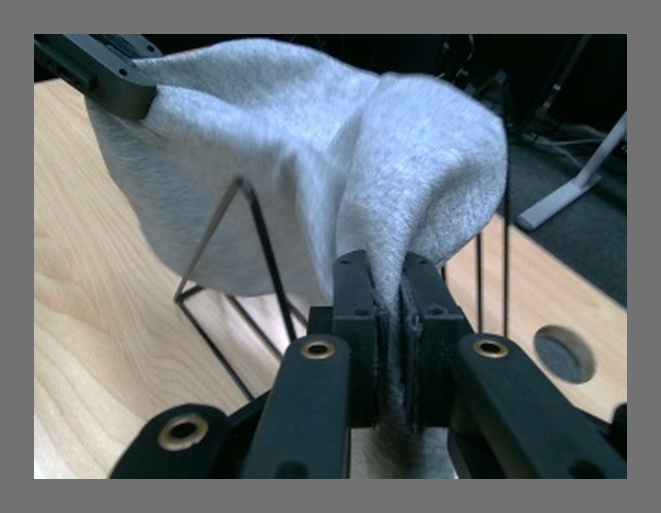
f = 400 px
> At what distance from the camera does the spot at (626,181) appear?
61.2 in
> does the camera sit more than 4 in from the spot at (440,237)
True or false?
True
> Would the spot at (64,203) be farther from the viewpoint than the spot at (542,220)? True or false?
False
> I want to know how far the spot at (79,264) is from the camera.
12.1 in
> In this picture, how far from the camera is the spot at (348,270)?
3.8 in
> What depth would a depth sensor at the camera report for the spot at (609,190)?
59.1 in
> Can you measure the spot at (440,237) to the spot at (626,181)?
73.3 in
